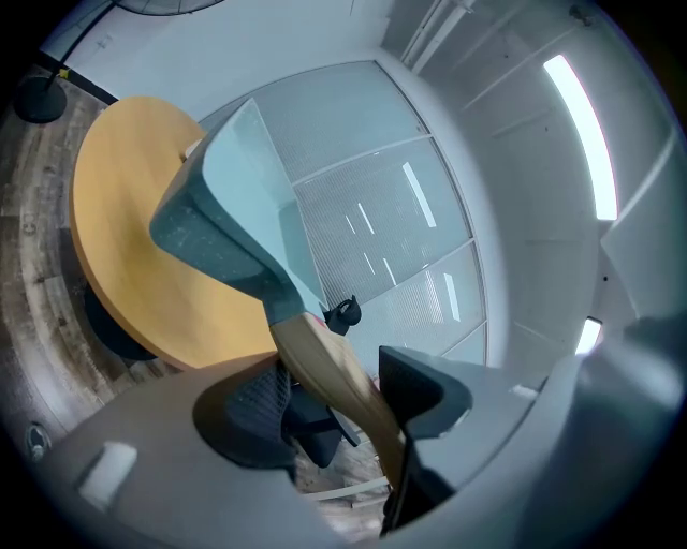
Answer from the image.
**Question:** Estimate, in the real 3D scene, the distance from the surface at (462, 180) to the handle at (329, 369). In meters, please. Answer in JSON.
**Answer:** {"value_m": 1.91}

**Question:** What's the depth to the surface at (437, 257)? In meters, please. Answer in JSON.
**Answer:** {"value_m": 1.32}

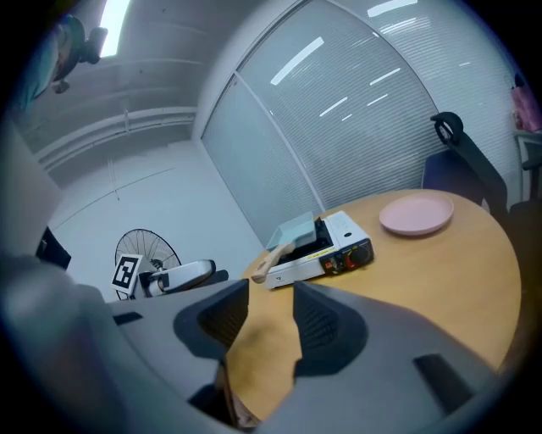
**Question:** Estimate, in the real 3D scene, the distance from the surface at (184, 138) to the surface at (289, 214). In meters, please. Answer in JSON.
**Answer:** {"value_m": 2.10}

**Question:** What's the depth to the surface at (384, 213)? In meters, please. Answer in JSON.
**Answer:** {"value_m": 0.37}

